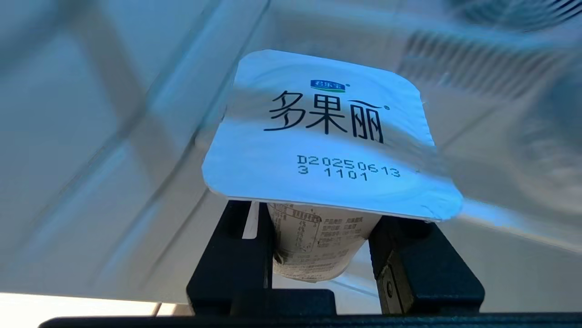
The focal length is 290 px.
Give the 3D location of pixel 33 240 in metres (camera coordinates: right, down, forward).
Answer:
(-0.097, 0.028, 0.111)

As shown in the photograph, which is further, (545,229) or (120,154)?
(545,229)

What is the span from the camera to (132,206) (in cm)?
15.2

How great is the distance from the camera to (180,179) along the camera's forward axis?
0.180m

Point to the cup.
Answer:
[327, 137]

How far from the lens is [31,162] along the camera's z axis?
0.098m

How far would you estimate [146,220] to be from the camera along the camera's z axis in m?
0.167

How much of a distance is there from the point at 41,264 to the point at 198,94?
105 millimetres

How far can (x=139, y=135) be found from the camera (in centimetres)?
13.9

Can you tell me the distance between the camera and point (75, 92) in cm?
10.3

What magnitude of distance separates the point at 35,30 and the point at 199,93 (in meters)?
0.086

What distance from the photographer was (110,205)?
0.456ft

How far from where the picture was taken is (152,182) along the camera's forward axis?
16.0cm

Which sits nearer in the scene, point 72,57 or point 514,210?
point 72,57

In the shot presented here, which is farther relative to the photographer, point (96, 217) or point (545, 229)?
point (545, 229)

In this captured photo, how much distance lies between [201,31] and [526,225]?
32.1 centimetres

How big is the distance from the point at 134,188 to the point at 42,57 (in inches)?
2.93

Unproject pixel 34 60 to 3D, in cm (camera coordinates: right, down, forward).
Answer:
(-7.7, -3.1, 8.8)
